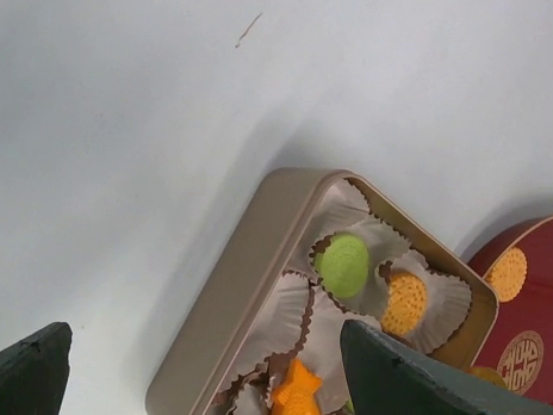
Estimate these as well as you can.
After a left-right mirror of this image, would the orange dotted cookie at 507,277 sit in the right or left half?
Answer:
Left
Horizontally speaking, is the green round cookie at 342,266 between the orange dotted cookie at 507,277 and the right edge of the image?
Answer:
No
